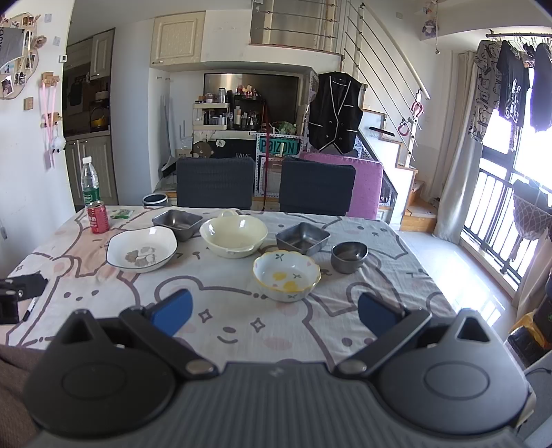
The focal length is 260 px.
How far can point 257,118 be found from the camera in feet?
7.190

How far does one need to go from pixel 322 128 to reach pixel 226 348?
79.49 inches

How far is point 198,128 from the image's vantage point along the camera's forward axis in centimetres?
214.6

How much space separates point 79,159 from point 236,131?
1761 millimetres

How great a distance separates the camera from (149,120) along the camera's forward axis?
2.004 meters

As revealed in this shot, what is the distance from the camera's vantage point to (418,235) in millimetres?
2524

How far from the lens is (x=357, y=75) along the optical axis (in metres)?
1.845

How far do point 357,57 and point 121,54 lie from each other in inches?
84.12

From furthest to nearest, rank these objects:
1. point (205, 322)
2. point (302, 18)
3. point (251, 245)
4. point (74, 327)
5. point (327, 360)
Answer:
point (302, 18) → point (251, 245) → point (205, 322) → point (327, 360) → point (74, 327)

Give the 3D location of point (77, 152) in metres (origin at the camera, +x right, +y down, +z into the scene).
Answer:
(-2.115, -0.872, 2.023)

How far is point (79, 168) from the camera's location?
2114 mm

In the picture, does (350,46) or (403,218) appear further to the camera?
(403,218)

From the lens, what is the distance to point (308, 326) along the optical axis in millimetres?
459

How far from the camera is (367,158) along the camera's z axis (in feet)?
7.259

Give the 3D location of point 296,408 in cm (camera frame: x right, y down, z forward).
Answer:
(0.4, 3.6, 4.3)

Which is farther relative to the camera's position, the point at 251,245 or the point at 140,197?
the point at 140,197

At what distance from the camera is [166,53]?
1661 millimetres

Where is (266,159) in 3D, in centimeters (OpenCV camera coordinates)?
(-8.3, -66.3, 220.6)

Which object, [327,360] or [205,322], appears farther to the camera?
[205,322]

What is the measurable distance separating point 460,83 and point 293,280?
324.3 centimetres

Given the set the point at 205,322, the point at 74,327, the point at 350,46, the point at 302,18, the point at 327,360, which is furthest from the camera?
the point at 302,18

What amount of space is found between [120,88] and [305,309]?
2465 mm

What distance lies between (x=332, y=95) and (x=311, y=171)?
1106 millimetres
